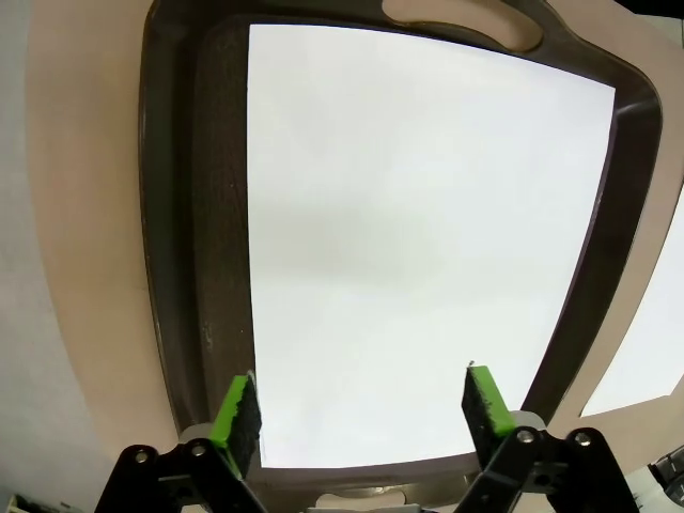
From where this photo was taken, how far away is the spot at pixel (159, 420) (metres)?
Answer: 0.251 meters
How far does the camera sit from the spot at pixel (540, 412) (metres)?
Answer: 0.280 meters
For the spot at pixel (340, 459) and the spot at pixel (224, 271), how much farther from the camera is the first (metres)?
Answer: 0.089 meters
